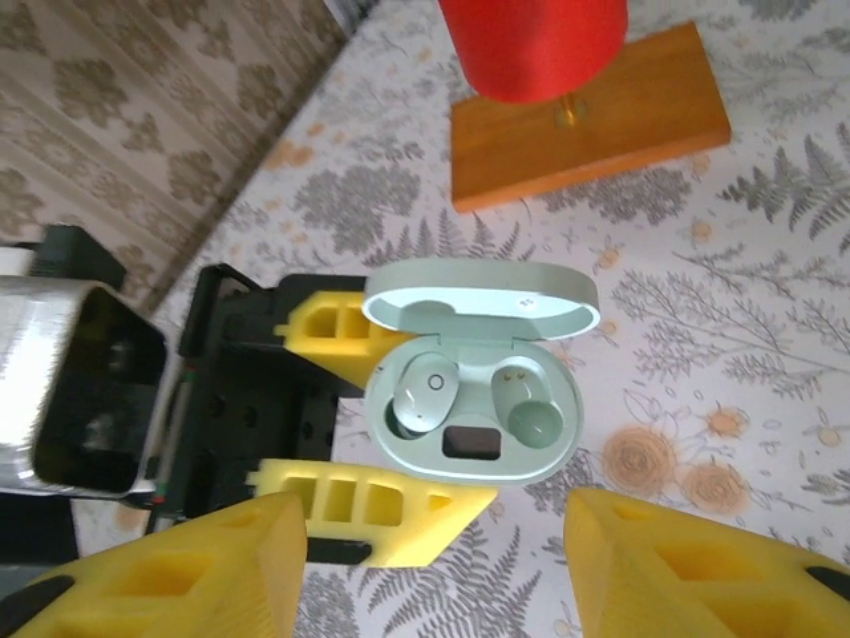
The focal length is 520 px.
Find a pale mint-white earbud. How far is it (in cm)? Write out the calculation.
Pixel: (426, 391)
Endpoints: (408, 428), (443, 357)
Apparent size = sqrt((443 - 408)^2 + (428 - 357)^2) = 79 px
Real size ≈ 2.2 cm
Depth = focal length * real size / apparent size = 520 * 2.2 / 79 = 14.5 cm
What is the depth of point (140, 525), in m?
0.45
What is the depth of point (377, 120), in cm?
56.0
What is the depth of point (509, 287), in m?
0.12
